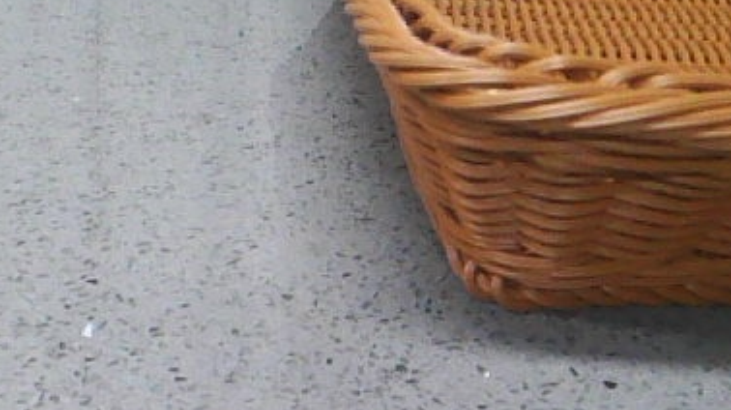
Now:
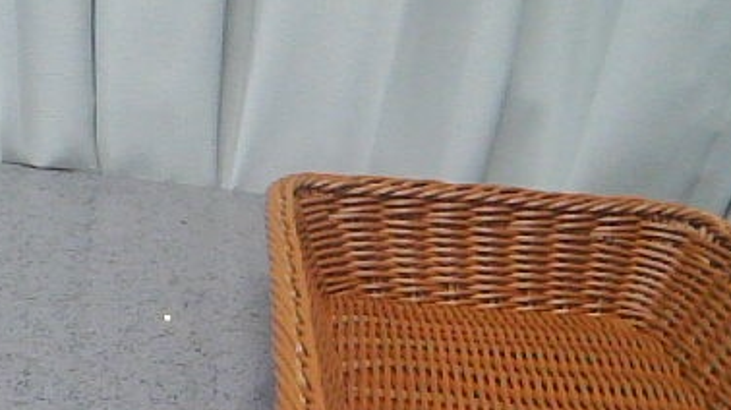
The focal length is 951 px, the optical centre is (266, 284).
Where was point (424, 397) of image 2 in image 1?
[482, 6]
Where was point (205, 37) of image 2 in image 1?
out of view
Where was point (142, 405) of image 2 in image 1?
[170, 24]
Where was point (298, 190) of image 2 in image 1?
out of view
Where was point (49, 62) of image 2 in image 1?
out of view
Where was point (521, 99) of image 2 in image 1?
out of view
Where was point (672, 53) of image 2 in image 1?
out of view
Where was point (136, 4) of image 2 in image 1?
out of view
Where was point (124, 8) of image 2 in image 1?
out of view
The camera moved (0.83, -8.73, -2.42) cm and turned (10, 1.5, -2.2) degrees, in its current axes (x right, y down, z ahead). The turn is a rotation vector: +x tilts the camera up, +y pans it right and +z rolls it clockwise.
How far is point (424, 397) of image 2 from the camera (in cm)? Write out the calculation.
Match in image 1: (482, 6)
Lens distortion: small
Without the rotation = (482, 6) rotated by (-10, -1.5, 2.2) degrees = (456, 188)
Shift in y = 188 - 397 = -209 px
Pixels from centre = 188 - 284 = -96 px
Depth = (focal length × move down - pixels from centre × move ahead) / shift = (951 × (-8.73) - (-96) × (-2.42)) / (-209) = (-8302.23 - 232.32) / (-209) = -8534.55 / (-209) = 40.8 cm
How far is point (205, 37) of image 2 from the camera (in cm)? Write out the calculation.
Match in image 1: out of view, so can't triangulate
Depth by eye ≈ 59.8 cm
